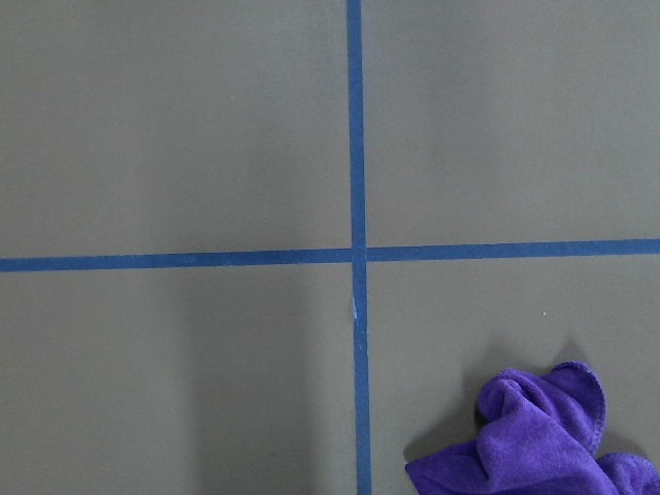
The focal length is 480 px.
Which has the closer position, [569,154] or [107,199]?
[569,154]

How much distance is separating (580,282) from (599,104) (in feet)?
0.395

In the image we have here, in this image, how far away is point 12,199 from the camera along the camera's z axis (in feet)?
1.139

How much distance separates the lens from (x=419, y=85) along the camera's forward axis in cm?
32.8

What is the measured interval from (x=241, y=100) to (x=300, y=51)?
2.11 inches

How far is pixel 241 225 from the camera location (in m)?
0.336

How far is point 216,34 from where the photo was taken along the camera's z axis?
33.7 cm

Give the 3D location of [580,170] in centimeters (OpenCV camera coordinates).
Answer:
(16.8, -5.1, 32.1)

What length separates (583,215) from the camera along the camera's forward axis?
32.1 centimetres

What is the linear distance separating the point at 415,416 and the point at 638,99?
0.861 ft

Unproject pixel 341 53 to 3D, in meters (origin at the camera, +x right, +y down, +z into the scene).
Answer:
(0.007, -0.134, 0.332)

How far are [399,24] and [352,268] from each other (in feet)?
0.564

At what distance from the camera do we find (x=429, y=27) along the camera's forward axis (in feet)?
1.074

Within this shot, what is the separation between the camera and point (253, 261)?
13.23 inches

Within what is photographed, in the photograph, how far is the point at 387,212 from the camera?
0.330 m

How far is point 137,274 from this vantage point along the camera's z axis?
342 millimetres

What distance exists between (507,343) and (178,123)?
0.276m

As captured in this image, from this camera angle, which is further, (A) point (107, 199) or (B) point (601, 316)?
(A) point (107, 199)

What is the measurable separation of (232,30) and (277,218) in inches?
5.37

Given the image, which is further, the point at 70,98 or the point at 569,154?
the point at 70,98

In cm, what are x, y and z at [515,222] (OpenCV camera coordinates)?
(12.5, -1.6, 32.4)
